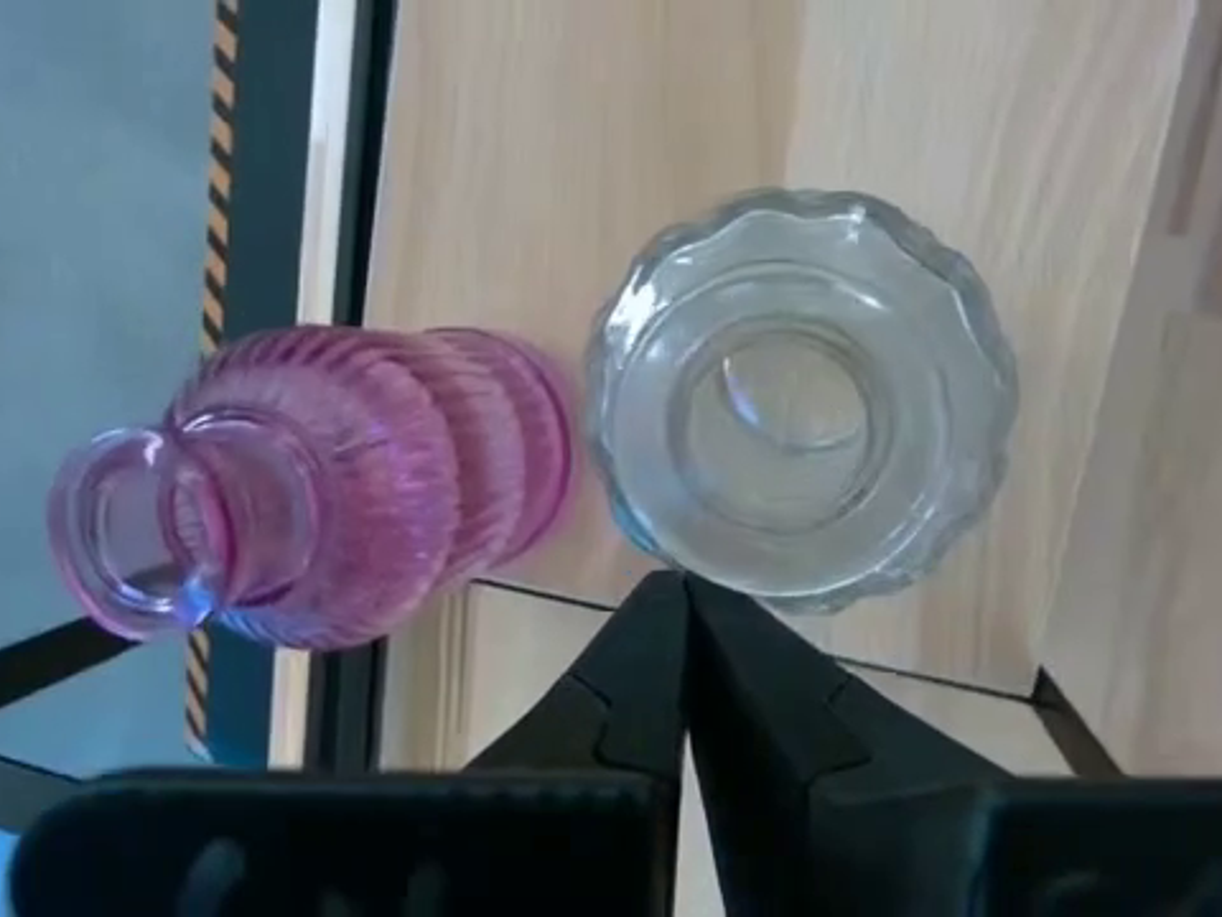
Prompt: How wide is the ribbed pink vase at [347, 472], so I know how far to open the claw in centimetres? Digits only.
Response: 5.5

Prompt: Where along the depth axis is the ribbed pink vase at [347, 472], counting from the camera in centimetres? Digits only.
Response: 13.4

